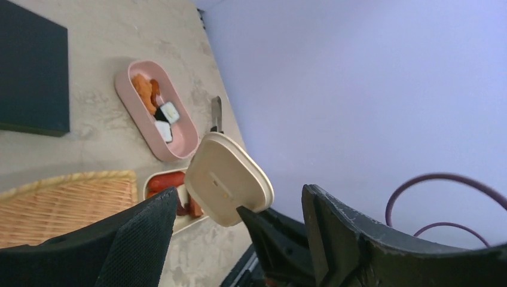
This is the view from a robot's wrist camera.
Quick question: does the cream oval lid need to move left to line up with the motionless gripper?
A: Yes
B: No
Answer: B
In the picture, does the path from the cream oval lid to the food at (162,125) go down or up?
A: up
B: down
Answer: A
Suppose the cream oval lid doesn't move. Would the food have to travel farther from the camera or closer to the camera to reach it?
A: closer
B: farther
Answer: A
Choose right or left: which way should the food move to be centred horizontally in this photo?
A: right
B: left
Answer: A
